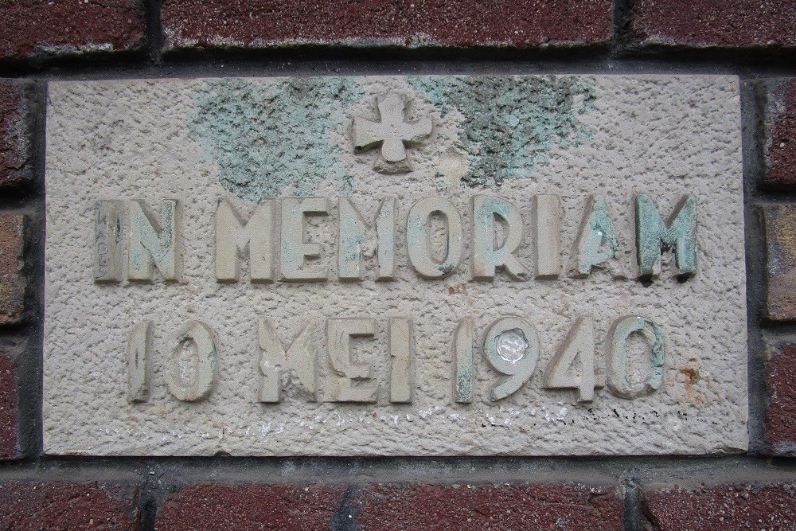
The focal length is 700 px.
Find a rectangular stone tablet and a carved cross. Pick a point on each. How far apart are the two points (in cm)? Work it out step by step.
Rectangular stone tablet: at (397, 267), depth ≈ 33.0 cm
Carved cross: at (390, 133), depth ≈ 33.0 cm
Difference in the image plane ≈ 6.3 cm
Depth difference = 33.0 - 33.0 = 0.0 cm
Total distance = sqrt(difference in the image plane^2 + depth difference^2) = sqrt(6.3^2 + 0.0^2) = 6.3 cm
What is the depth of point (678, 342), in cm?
32.8
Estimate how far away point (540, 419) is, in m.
0.33
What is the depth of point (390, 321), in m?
0.33
